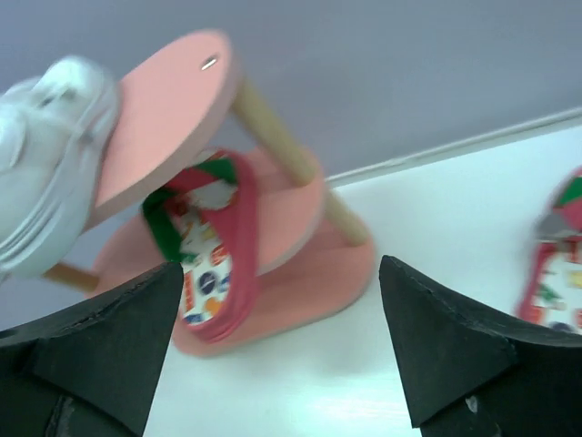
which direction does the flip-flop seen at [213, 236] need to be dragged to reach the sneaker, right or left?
Left
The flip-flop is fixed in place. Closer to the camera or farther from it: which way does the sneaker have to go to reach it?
Farther
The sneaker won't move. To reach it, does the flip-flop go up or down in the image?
Up
